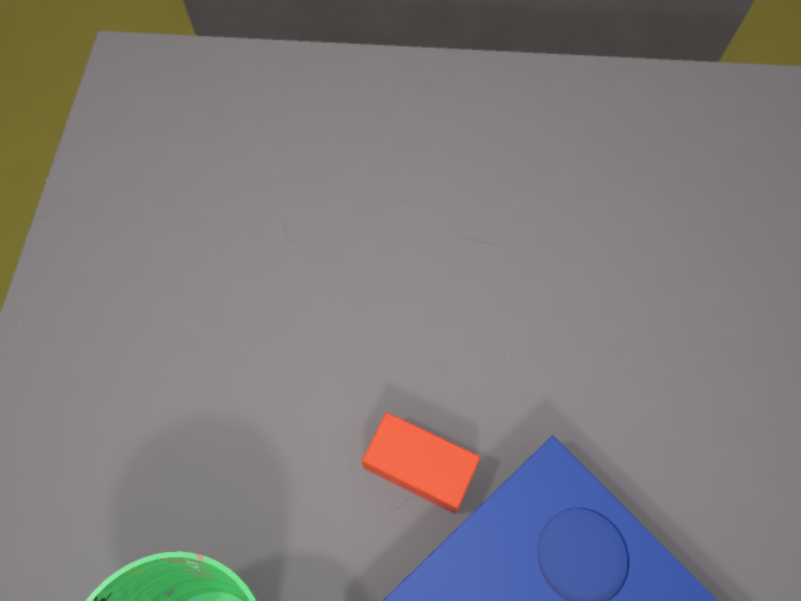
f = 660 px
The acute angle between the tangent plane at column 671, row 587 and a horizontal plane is 0 degrees.
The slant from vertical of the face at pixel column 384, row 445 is 90 degrees.
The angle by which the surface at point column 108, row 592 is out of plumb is 7 degrees.
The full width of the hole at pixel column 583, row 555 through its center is 5 cm.
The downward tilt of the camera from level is 65 degrees.
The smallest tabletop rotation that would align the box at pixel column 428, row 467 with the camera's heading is 64 degrees.
